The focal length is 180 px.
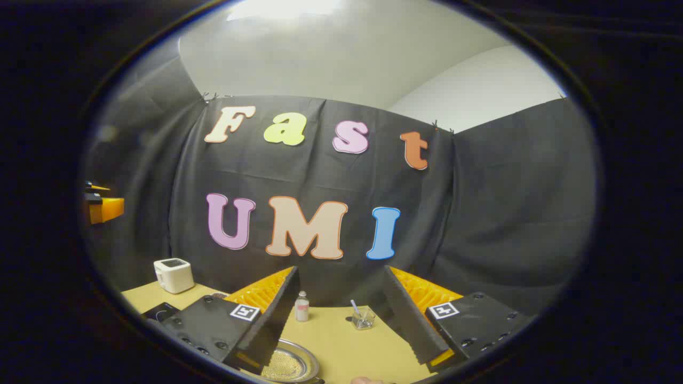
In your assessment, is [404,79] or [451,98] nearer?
[451,98]

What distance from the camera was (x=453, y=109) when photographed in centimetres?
106.7

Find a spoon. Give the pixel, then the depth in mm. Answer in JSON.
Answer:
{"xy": [354, 305], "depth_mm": 593}

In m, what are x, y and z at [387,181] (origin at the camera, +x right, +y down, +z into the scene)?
(0.242, -0.092, 0.898)

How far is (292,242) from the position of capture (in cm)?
74.8

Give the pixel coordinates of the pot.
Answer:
[288, 365]

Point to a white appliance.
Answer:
[173, 275]

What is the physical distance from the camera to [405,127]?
3.284 ft

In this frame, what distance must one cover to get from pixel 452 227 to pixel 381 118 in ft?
2.842

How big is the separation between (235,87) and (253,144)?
1.708 meters

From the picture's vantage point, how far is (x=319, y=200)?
80.0 cm

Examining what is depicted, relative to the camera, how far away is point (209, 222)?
671mm

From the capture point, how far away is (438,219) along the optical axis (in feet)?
2.941

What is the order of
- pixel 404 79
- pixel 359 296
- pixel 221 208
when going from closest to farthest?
1. pixel 221 208
2. pixel 359 296
3. pixel 404 79

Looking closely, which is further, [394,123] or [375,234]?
[394,123]

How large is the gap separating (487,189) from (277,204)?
1070 millimetres

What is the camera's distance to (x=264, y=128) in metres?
0.824

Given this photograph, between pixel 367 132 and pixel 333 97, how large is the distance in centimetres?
182.1

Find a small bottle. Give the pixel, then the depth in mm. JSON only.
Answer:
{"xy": [302, 306], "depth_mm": 554}

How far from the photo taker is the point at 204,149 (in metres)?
0.728

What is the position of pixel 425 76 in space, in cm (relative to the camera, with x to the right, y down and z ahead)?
(103.9, -171.4, 145.2)
